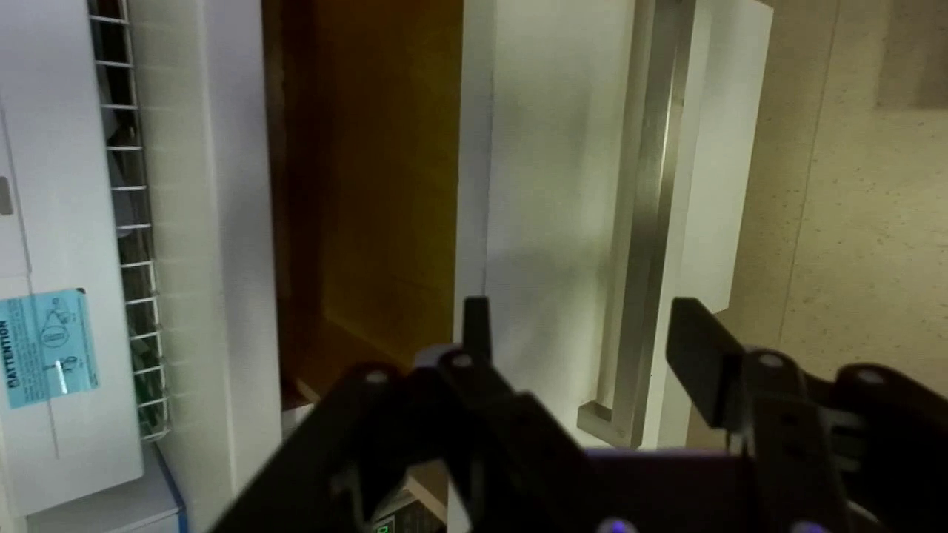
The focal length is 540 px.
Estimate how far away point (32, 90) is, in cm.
42.0
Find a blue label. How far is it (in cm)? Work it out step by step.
Pixel: (47, 352)
Edges: (38, 293), (53, 397)
Span in pixels = sqrt((53 - 38)**2 + (397 - 293)**2) = 105 px
Actual span ~ 9.2 cm
Depth = focal length * actual span / span in pixels = 540 * 9.2 / 105 = 47.3 cm
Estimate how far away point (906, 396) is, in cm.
11.0
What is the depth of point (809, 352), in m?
0.97
